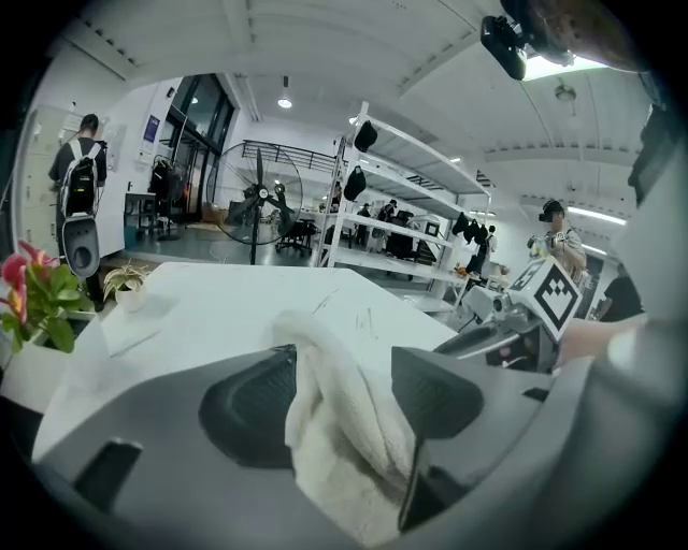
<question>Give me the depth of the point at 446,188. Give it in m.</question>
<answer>2.07</answer>
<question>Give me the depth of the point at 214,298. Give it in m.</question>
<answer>0.28</answer>
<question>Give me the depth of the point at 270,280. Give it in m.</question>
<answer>0.43</answer>
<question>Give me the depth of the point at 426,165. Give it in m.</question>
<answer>1.60</answer>
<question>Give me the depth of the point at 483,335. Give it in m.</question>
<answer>0.17</answer>
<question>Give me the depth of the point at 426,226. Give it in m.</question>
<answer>1.69</answer>
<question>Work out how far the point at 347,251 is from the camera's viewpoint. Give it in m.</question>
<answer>1.74</answer>
